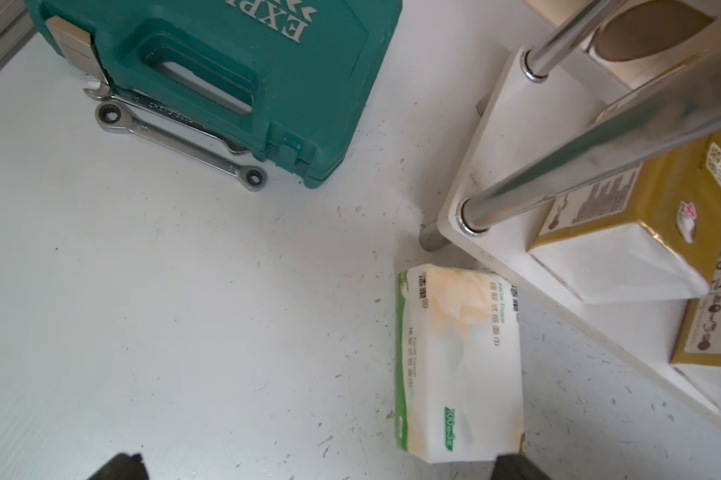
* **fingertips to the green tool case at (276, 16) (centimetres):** left: 3.3, then up: 12.2, then forward: 27.1
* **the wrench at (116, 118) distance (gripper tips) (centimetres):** 29.8
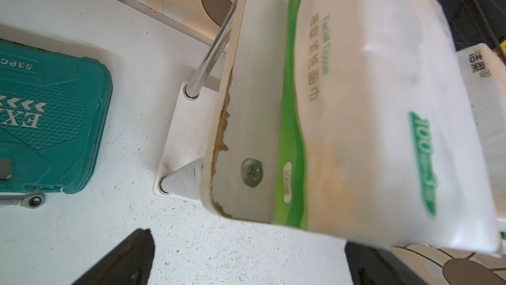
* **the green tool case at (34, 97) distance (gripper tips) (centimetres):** 36.1
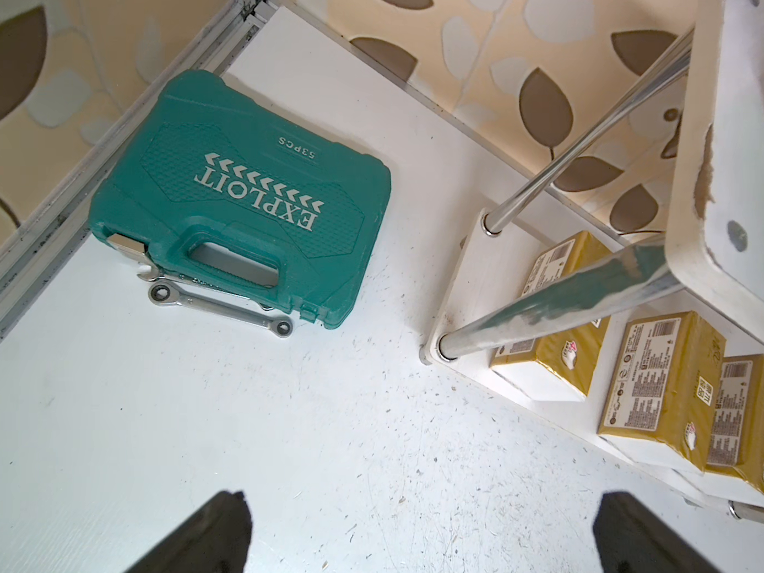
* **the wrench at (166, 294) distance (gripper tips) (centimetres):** 38.0
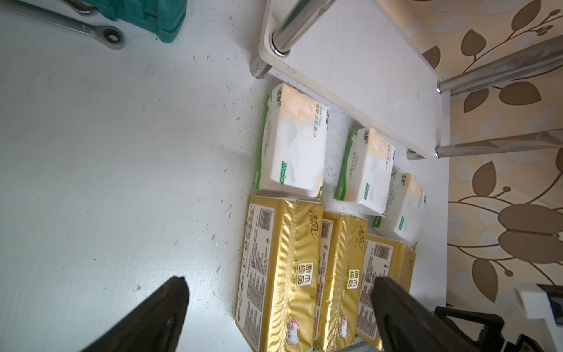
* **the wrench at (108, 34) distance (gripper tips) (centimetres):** 27.6
